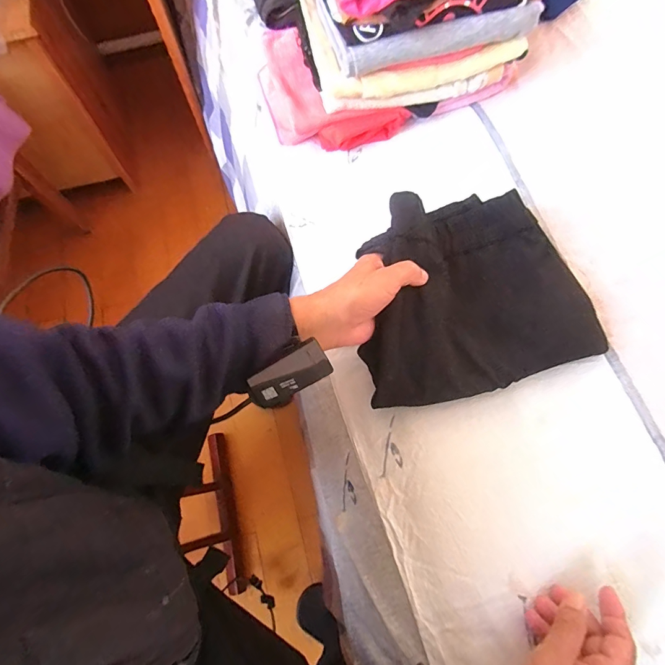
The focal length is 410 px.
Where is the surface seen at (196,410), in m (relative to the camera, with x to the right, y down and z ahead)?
(-0.120, 0.068, 0.358)

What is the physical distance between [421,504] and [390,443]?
0.219 ft

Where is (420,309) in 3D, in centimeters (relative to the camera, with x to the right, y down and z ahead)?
(9.0, -2.4, 41.7)

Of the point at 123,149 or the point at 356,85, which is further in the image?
the point at 123,149

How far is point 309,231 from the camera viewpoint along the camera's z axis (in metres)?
0.546

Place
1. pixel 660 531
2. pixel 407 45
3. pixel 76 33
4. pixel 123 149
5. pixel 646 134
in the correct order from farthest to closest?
pixel 123 149
pixel 76 33
pixel 646 134
pixel 407 45
pixel 660 531

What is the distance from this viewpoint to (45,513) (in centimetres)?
19.7

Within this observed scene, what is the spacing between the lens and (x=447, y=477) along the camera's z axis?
41.8 cm

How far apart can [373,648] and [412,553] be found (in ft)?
0.375

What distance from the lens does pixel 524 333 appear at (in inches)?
17.53

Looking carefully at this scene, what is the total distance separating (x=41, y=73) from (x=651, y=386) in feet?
3.781

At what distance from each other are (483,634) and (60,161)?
1.231 metres

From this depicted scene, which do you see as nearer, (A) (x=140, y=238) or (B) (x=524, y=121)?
(B) (x=524, y=121)

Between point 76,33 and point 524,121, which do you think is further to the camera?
point 76,33

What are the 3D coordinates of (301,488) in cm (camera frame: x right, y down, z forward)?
(-6.8, 33.7, 88.2)

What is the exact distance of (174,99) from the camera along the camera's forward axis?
1403 millimetres

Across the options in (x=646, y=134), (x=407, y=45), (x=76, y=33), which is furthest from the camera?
(x=76, y=33)

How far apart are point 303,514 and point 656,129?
2.954ft

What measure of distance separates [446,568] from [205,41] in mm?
977

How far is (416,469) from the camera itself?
0.426 metres

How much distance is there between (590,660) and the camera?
1.098ft

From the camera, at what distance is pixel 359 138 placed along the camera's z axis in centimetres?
55.6

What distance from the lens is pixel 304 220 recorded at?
0.547 m
